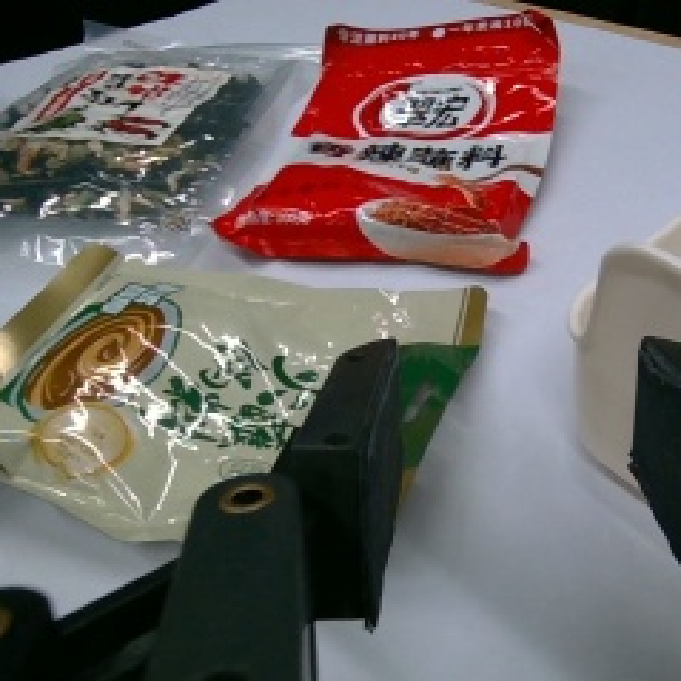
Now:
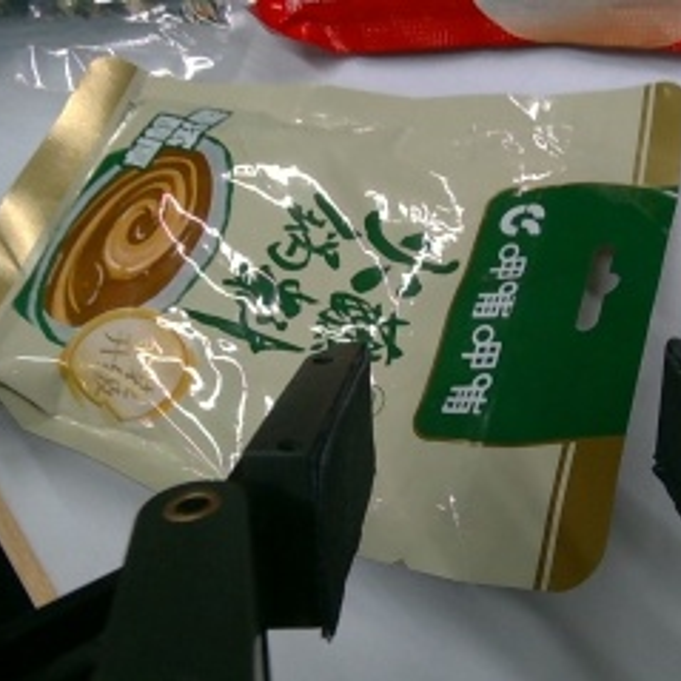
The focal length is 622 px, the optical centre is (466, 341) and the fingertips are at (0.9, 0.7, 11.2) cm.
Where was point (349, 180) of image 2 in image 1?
[264, 335]
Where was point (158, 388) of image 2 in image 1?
[103, 457]
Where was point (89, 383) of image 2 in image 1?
[51, 450]
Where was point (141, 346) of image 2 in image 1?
[95, 428]
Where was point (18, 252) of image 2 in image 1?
[7, 361]
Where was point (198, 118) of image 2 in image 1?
[159, 288]
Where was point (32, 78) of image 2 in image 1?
[34, 255]
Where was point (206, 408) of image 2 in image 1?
[139, 473]
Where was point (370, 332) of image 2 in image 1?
[266, 430]
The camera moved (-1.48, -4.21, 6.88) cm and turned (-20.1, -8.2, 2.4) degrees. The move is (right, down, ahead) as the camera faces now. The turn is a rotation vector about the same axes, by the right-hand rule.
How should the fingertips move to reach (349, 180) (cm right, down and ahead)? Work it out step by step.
Match in image 1: (264, 335)
Lens distortion: small
Corrected for the turn = (264, 335) rotated by (20.1, 8.2, -2.4) degrees = (345, 118)
Disparity in y = 118 − 180 = -62 px
Pixels from centre = 118 − 341 = -223 px
Depth = (focal length × move down − pixels from centre × move ahead) / disparity = (622 × (-4.21) − (-223) × 6.88) / (-62) = (-2618.62 − (-1534.24)) / (-62) = -1084.38 / (-62) = 17.5 cm
Right of the camera = (x − centre x) × depth / focal length = (349 − 466) × 17.5 / 622 = -3.3 cm
Down from the camera = (y − centre y) × depth / focal length = (180 − 341) × 17.5 / 622 = -4.5 cm
From the fingertips = (right, down, depth) − fingertips = (-3.3, -4.5, 17.5) − (0.9, 0.7, 11.2) = (-4.2, -5.2, 6.3) cm
Between the fingers? no
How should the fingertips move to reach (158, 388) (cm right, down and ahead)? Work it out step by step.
Match in image 1: (103, 457)
Lens distortion: small
Corrected for the turn = (103, 457) rotated by (20.1, 8.2, -2.4) degrees = (216, 248)
Disparity in y = 248 − 388 = -140 px
Pixels from centre = 248 − 341 = -93 px
Depth = (focal length × move down − pixels from centre × move ahead) / disparity = (622 × (-4.21) − (-93) × 6.88) / (-140) = (-2618.62 − (-639.84)) / (-140) = -1978.78 / (-140) = 14.1 cm
Right of the camera = (x − centre x) × depth / focal length = (158 − 466) × 14.1 / 622 = -7.0 cm
Down from the camera = (y − centre y) × depth / focal length = (388 − 341) × 14.1 / 622 = 1.1 cm
From the fingertips = (right, down, depth) − fingertips = (-7.0, 1.1, 14.1) − (0.9, 0.7, 11.2) = (-7.9, 0.4, 2.9) cm
Between the fingers? no
